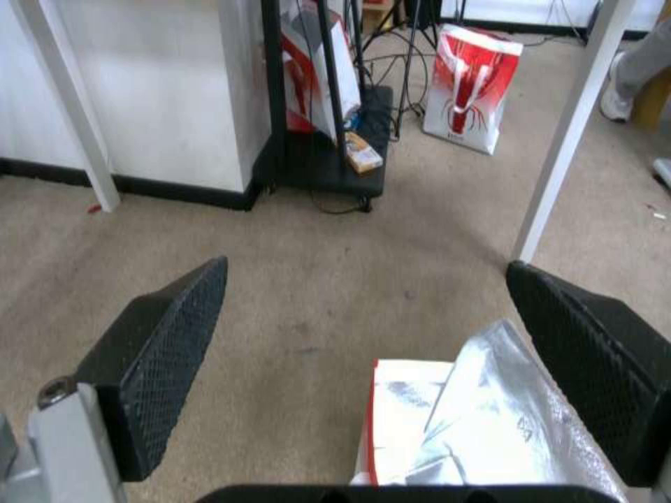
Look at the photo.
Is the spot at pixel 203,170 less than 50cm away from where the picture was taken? No.
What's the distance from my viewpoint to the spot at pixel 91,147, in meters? Looks like 0.96m.
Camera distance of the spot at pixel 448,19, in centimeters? It's about 253cm away.
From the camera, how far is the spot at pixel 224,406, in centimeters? About 67cm from the camera.
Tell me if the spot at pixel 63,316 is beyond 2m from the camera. No.
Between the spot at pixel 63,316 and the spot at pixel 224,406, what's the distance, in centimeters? About 46cm.
